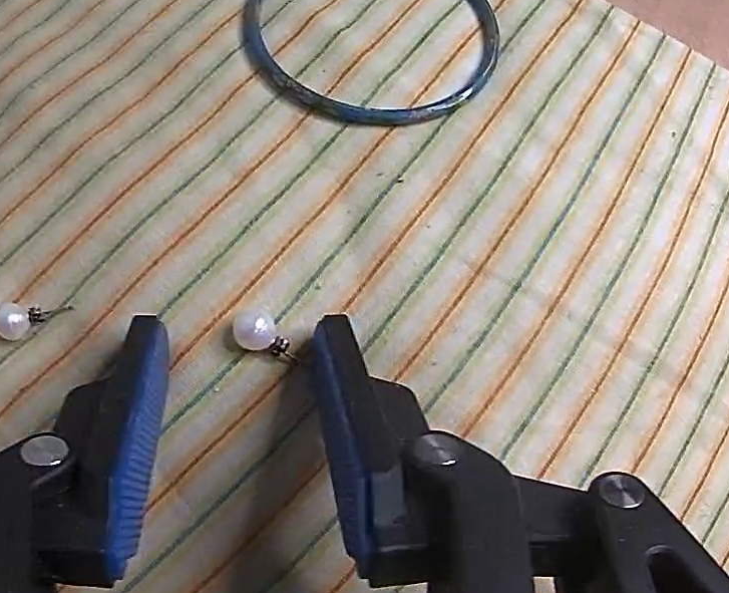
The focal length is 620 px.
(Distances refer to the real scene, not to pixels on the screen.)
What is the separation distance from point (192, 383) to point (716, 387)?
0.391ft

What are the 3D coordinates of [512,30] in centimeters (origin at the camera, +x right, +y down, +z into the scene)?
(4.5, -7.3, 16.1)

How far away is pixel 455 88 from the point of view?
0.153 meters

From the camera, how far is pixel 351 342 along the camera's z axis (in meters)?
0.115

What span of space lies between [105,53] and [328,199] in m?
0.076

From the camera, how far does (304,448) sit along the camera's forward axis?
0.393 ft

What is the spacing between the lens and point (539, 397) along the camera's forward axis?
127 mm

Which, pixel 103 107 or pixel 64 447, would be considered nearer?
pixel 64 447

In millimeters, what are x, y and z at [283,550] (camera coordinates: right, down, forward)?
(-13, 50, 112)

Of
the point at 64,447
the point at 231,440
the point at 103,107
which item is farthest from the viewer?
the point at 103,107

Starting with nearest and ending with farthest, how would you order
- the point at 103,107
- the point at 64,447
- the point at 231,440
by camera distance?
the point at 64,447
the point at 231,440
the point at 103,107

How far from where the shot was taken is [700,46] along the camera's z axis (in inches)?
6.69

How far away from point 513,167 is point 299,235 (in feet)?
0.180

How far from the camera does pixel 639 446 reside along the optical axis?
125 mm

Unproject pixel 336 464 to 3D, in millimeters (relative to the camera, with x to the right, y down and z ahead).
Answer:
(-3, 25, 91)

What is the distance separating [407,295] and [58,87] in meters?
0.105

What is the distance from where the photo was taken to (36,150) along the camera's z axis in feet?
0.444

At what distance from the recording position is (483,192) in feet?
0.466

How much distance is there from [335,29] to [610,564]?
141 mm

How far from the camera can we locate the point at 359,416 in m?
0.095

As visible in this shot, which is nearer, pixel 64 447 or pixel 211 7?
pixel 64 447
